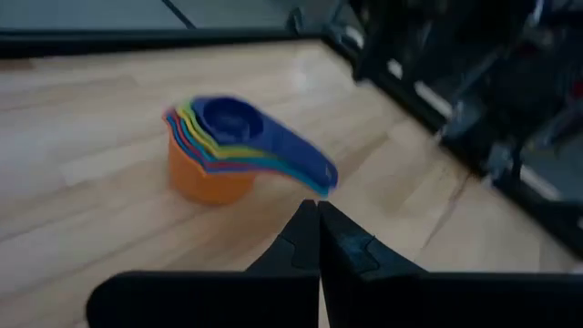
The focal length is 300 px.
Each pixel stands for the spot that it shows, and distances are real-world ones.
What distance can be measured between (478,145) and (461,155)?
3.1 cm

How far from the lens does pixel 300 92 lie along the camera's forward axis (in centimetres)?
44.8

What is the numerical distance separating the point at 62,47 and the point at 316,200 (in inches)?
12.02

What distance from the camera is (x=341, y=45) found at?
60.2cm

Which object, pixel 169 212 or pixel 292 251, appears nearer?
pixel 292 251

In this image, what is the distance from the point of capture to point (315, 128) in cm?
40.1

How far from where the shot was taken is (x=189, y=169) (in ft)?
0.732

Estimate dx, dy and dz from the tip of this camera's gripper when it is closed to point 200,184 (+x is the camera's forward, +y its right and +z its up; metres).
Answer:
(0.125, -0.084, 0.005)

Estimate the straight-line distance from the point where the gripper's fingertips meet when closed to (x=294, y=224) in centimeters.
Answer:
2.8

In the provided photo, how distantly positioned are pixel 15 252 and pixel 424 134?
54.7 cm

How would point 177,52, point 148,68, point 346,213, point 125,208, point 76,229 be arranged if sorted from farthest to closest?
1. point 177,52
2. point 148,68
3. point 346,213
4. point 125,208
5. point 76,229

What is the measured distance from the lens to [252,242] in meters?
0.252

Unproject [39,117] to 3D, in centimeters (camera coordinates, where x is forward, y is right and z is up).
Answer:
(24.7, -21.5, 4.2)

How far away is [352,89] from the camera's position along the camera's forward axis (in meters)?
0.528

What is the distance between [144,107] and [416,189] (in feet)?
1.151

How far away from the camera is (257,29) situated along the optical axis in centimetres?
49.0

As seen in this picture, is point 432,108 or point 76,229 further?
point 432,108

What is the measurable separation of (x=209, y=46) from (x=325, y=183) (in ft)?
0.986

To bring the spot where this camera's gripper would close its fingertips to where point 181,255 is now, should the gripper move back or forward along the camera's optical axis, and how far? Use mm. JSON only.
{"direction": "forward", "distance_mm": 112}

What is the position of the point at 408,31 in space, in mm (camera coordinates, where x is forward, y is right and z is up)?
(253, 99, 117)

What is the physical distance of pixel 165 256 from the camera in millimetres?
217

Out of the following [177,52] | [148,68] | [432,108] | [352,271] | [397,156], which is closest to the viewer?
[352,271]

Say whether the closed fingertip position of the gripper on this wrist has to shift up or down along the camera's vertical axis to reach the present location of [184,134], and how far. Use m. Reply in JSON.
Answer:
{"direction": "up", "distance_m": 0.043}

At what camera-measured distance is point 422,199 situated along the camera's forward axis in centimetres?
39.3

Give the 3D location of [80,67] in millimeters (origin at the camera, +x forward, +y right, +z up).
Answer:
(302, -220, 103)

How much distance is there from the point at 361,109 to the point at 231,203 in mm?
307
